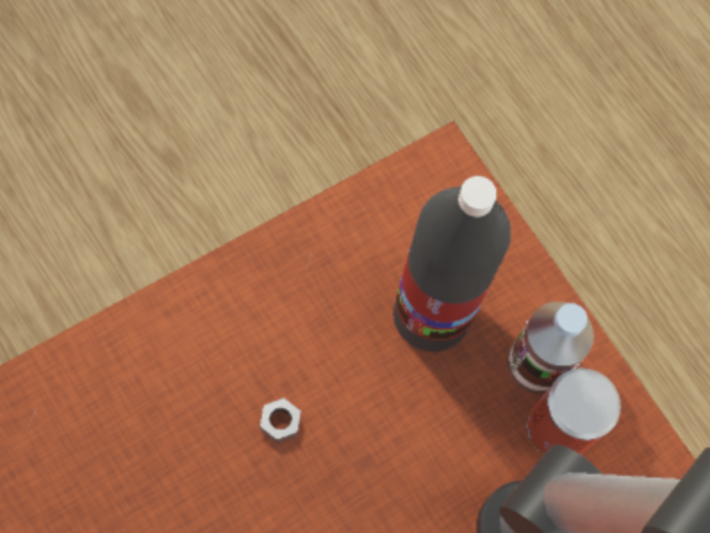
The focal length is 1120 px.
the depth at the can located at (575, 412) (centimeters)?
Roughly 110.5 cm from the viewpoint.
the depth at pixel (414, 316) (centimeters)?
Roughly 116.0 cm from the viewpoint.
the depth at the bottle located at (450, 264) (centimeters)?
Roughly 101.6 cm from the viewpoint.
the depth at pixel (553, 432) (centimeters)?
Roughly 112.4 cm from the viewpoint.
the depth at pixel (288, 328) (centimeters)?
Roughly 123.5 cm from the viewpoint.
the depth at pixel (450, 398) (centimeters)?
Roughly 121.7 cm from the viewpoint.
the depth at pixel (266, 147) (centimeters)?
Estimated at 223.8 cm.
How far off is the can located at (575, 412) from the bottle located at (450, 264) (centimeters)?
Approximately 21.8 cm.
